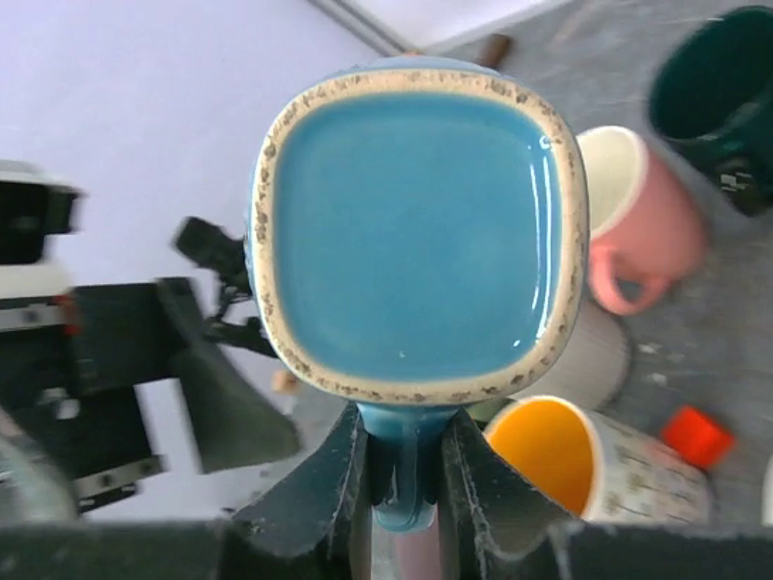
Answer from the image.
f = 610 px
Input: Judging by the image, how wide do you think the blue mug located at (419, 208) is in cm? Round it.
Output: About 5 cm.
